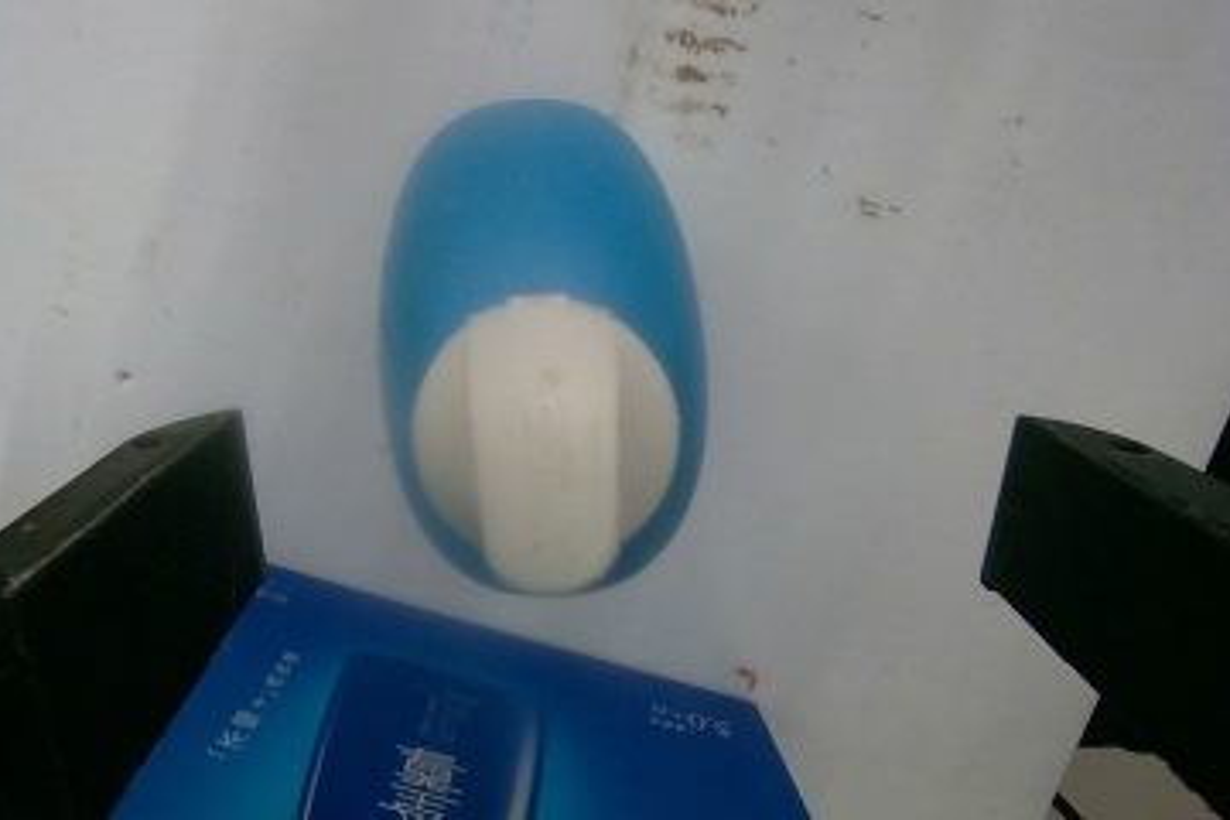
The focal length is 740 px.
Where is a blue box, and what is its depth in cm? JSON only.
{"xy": [374, 708], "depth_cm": 22.1}
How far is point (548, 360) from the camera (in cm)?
8.7
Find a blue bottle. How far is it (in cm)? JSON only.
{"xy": [538, 298], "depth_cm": 9.5}
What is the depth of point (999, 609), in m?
0.30
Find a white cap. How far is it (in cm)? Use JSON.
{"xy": [544, 425], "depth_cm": 8.3}
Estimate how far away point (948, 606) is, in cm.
29.6
